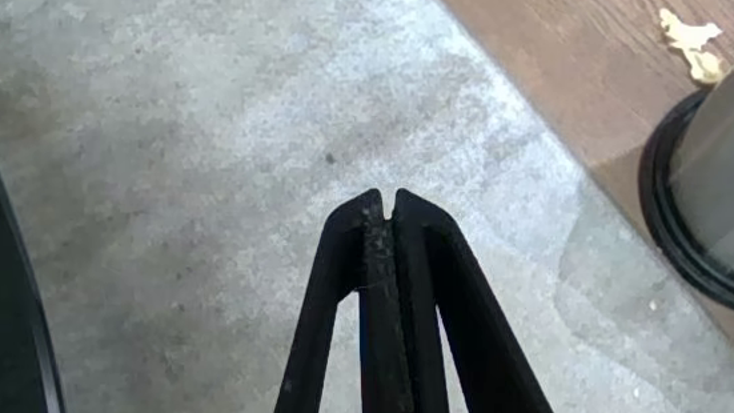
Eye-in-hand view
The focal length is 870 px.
point <698, 384> depth (from camera) (metres) = 0.75
point <714, 73> or point <184, 325> in front = point <184, 325>
depth of point <549, 81> (metres) = 0.87
point <380, 141> depth value (metres) = 0.83
point <156, 83> z-depth (metres) = 0.85
depth to point <116, 279> (metres) = 0.76
spatial distance point <156, 83> to point <549, 81> (metres) = 0.38
